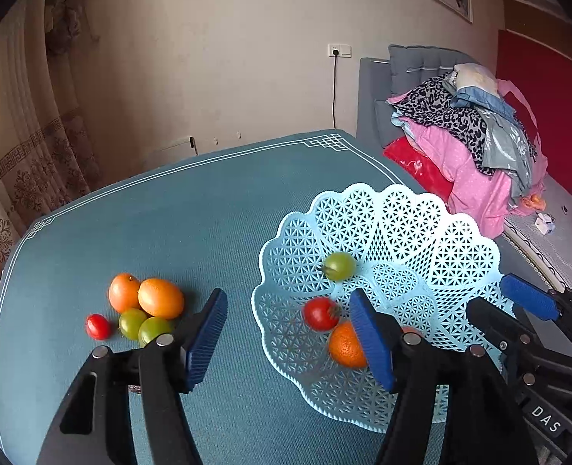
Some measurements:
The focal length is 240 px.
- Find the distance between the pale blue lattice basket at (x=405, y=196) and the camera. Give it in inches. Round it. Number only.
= 9
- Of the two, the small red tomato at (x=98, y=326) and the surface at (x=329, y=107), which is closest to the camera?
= small red tomato at (x=98, y=326)
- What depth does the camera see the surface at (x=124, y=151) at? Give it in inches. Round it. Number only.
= 42
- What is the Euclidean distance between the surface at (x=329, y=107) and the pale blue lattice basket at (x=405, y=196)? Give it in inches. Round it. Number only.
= 56
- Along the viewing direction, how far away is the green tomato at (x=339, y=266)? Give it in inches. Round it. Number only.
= 8
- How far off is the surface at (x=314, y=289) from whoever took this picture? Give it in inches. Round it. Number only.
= 8
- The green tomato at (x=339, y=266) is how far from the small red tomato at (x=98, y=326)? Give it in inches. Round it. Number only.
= 9
